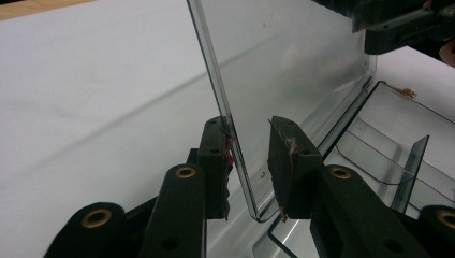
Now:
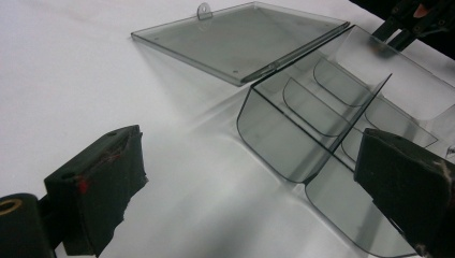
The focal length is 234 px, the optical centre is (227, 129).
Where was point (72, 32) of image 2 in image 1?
[58, 136]
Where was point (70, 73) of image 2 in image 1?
[54, 200]
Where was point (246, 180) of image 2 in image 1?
out of view
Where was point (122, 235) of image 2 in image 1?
out of view
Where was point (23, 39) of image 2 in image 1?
[1, 158]
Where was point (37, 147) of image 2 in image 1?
out of view
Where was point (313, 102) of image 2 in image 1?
hidden
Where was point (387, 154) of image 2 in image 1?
on the gripper
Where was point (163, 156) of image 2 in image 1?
out of view
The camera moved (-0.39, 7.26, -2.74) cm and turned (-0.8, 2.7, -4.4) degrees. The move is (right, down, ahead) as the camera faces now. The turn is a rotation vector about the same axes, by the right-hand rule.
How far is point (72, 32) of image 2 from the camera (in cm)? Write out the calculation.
In image 1: (58, 136)
Lens distortion: small
Without the rotation = (58, 136) rotated by (0.8, -2.7, 4.4) degrees = (41, 119)
Parallax in y = 119 − 32 = 87 px
Pixels from centre = 119 − 129 = -10 px
Depth = (focal length × move down − pixels from centre × move ahead) / parallax = (234 × 7.26 − (-10) × (-2.74)) / 87 = (1698.84 − 27.4) / 87 = 1671.44 / 87 = 19.2 cm
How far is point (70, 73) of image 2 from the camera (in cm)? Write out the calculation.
In image 1: (54, 200)
Lens distortion: small
Without the rotation = (54, 200) rotated by (0.8, -2.7, 4.4) degrees = (32, 185)
Parallax in y = 185 − 73 = 112 px
Pixels from centre = 185 − 129 = 56 px
Depth = (focal length × move down − pixels from centre × move ahead) / parallax = (234 × 7.26 − 56 × (-2.74)) / 112 = (1698.84 − (-153.44)) / 112 = 1852.28 / 112 = 16.5 cm
